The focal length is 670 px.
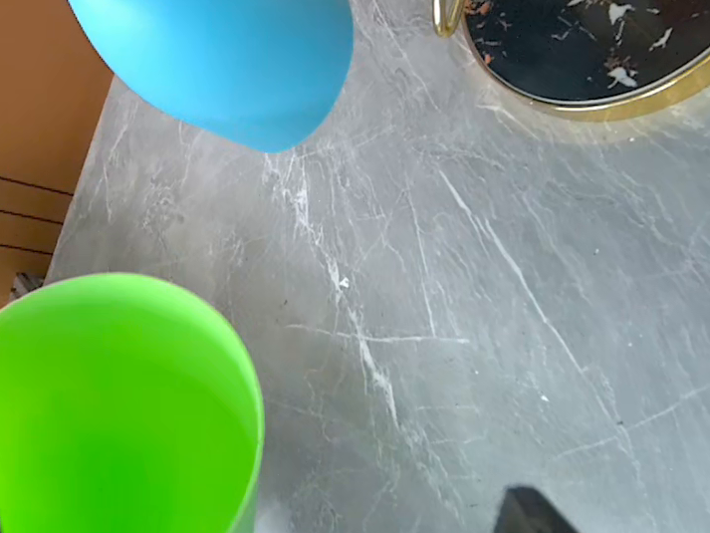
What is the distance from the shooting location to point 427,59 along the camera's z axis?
0.418 m

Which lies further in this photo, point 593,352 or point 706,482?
point 593,352

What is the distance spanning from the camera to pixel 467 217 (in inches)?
15.33

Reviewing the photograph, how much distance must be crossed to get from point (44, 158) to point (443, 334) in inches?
21.35

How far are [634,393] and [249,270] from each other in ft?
0.875

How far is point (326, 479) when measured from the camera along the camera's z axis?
1.422 feet

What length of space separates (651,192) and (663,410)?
3.48 inches

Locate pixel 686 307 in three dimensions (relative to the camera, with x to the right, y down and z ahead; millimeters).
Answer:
(138, 12, 320)

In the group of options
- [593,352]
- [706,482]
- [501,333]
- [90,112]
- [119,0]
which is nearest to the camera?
[119,0]

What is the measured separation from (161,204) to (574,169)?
365 mm

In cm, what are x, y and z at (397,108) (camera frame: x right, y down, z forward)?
(2.6, -9.6, 43.0)

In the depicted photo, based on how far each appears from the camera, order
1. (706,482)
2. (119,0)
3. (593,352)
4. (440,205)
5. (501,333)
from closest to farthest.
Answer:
(119,0)
(706,482)
(593,352)
(501,333)
(440,205)

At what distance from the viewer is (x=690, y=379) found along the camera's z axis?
0.318 metres

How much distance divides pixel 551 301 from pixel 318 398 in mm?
161

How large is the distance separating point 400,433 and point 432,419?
23mm

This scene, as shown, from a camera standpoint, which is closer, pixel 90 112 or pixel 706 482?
pixel 706 482

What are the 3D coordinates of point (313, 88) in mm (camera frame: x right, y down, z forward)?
(-17, -67, 260)

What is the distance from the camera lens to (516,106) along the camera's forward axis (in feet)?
1.239

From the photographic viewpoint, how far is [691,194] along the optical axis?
1.054 ft

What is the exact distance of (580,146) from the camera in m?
0.354

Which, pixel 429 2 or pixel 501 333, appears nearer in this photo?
pixel 501 333

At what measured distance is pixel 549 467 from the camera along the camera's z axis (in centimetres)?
35.0

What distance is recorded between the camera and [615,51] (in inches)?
12.83
